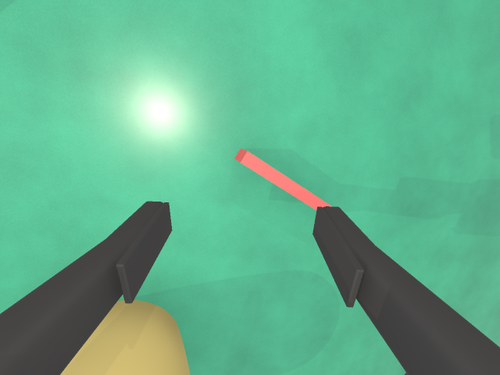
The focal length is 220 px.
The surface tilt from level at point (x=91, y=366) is 83°.
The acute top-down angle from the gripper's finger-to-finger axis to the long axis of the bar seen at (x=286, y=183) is 31°.
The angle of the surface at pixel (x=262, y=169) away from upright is 90°.
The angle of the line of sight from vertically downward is 19°.
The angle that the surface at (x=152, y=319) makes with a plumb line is 14°.
